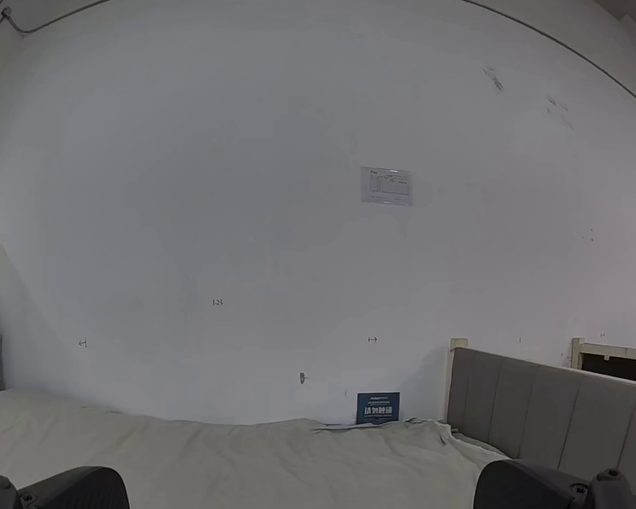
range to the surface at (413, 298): 1.22 m
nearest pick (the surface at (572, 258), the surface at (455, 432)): the surface at (455, 432)
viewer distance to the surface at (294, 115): 1.33 m
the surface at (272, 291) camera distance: 1.18 m
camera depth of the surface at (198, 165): 1.25 m
